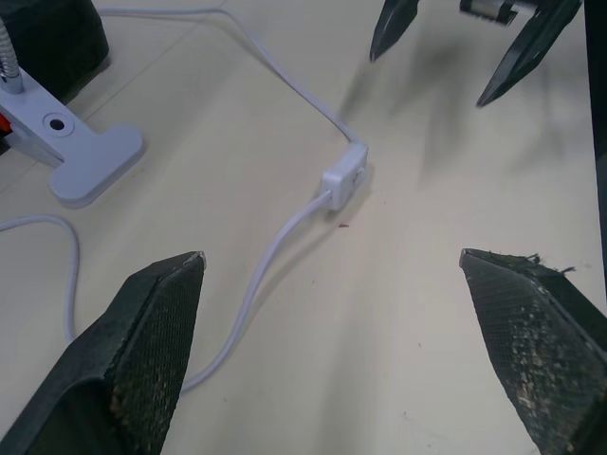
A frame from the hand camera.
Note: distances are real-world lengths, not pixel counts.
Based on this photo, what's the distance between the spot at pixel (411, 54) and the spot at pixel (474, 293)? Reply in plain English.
32.7 centimetres or so.
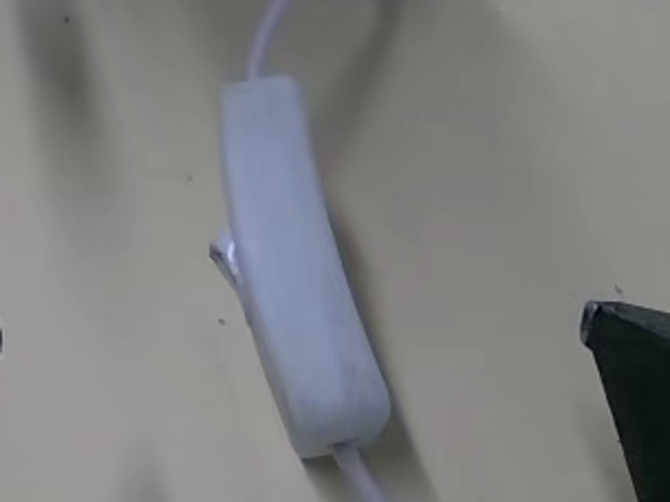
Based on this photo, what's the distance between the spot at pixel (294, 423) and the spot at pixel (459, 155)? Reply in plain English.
7.7 centimetres or so.
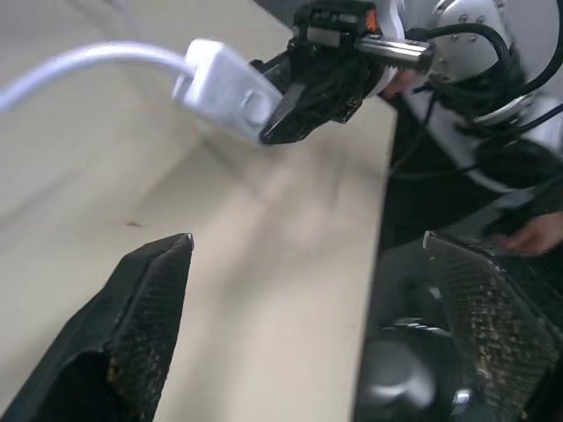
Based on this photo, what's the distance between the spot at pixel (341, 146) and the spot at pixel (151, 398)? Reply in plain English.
34.9 centimetres or so.
